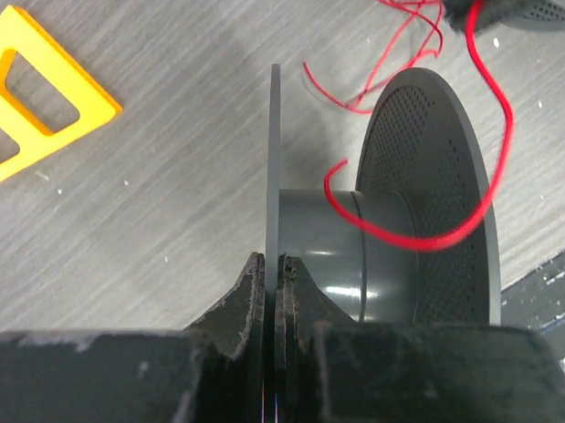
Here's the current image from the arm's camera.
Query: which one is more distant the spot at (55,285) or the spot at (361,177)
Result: spot at (55,285)
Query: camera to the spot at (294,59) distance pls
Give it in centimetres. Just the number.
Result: 29.3
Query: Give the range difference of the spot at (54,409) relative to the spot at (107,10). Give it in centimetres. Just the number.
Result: -25.1
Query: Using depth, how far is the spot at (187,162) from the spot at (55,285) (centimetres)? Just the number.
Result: 16.8
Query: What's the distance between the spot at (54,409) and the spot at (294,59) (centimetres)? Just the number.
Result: 29.4
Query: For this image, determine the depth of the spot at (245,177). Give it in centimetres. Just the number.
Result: 32.1
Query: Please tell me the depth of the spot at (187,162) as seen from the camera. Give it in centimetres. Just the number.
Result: 31.7
